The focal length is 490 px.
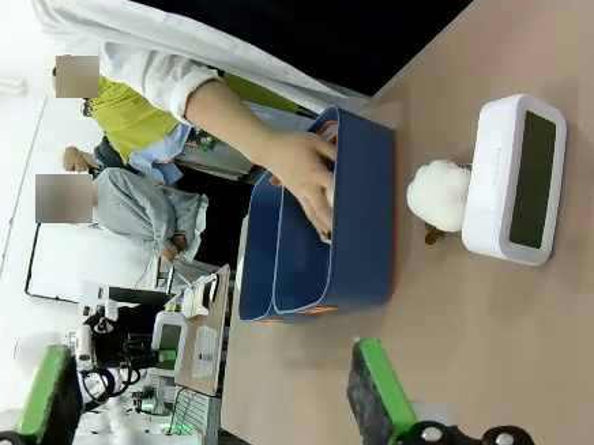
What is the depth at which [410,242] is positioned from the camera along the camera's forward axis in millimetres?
615

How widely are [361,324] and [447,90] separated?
341mm

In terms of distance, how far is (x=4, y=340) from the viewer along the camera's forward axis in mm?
3848

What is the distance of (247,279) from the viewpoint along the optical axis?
3.072 ft

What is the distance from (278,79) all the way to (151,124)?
1573 millimetres

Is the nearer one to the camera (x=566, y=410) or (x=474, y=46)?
(x=566, y=410)

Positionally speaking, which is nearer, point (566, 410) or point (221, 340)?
point (566, 410)

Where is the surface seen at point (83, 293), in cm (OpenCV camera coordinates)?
(-198.7, 67.3, 429.2)

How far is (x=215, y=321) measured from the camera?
2.258m

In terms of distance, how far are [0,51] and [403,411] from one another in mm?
4970

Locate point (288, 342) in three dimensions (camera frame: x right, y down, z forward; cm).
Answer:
(-1.5, 23.5, 94.9)

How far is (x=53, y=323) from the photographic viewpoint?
411.2cm

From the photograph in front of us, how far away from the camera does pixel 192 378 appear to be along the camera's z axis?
7.977 ft

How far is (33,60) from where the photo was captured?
13.333ft

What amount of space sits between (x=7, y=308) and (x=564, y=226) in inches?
182.24

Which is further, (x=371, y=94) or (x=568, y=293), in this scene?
(x=371, y=94)

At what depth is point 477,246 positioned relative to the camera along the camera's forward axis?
0.396 m

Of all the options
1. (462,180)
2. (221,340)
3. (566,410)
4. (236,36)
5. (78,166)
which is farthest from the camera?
(78,166)

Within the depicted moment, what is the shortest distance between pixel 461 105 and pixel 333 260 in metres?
0.242

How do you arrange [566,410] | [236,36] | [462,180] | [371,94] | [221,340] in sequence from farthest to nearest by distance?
[221,340], [371,94], [236,36], [462,180], [566,410]

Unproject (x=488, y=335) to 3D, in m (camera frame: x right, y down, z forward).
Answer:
(0.189, 0.110, 0.451)

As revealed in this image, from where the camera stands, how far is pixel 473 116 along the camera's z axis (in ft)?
1.736

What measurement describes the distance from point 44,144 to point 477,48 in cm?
473.6
